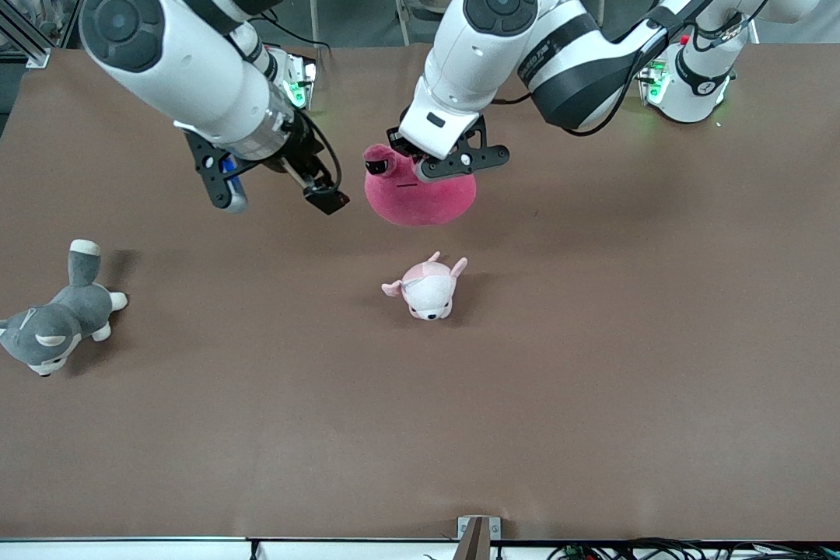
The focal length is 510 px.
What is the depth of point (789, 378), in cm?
105.3
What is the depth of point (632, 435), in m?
1.016
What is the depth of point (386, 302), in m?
1.127
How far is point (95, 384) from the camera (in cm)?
107.5
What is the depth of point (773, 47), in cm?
136.2
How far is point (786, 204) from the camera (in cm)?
119.1
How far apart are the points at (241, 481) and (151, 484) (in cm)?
17.8
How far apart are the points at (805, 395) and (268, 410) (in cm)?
109.2
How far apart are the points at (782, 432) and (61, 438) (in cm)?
144.1
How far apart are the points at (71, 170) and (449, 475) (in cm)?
117.1
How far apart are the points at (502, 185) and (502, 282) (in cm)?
24.7
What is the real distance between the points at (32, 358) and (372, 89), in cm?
93.5
